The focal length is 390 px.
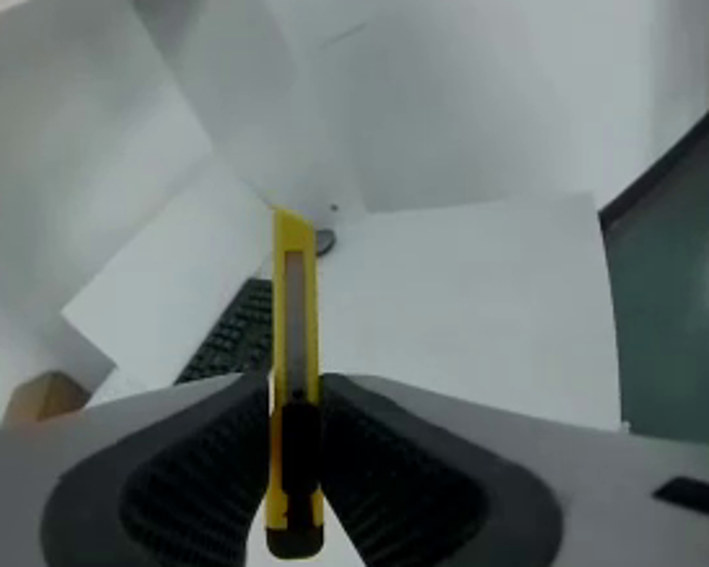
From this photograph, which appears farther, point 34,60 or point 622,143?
point 622,143

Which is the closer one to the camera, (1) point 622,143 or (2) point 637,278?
(1) point 622,143

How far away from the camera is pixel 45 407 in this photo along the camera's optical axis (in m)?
0.78

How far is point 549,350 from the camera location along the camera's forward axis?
413mm

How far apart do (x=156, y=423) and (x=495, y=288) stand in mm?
468

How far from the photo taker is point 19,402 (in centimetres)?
82.2

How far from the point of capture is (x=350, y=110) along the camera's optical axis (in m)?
0.79

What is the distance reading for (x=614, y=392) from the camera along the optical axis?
0.36m

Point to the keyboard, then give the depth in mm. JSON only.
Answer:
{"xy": [221, 337], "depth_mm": 578}

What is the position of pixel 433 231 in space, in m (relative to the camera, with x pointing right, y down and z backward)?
(0.123, -0.077, -0.605)

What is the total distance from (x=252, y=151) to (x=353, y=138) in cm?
27.1

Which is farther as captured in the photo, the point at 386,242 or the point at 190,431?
the point at 386,242

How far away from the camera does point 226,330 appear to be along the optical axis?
23.07 inches

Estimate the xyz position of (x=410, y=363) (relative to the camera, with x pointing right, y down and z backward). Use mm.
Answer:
(65, 93, -468)

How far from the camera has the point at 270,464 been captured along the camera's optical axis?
0.376 ft

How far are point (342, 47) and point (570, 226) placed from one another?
0.55 m

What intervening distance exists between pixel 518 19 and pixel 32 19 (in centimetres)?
98.7

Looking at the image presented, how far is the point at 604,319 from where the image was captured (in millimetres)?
408
